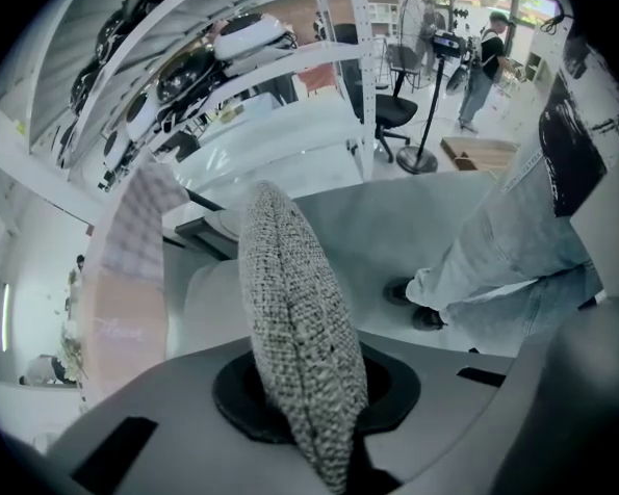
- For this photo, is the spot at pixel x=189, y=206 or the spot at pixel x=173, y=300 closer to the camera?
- the spot at pixel x=173, y=300
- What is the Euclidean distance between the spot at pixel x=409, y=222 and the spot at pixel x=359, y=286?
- approximately 464 millimetres
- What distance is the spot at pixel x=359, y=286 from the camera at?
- approximately 760 millimetres
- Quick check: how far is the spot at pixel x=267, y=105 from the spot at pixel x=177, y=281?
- approximately 1867 millimetres
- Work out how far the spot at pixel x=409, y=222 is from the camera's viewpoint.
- approximately 800 millimetres
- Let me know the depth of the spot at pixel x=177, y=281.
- approximately 1059 millimetres
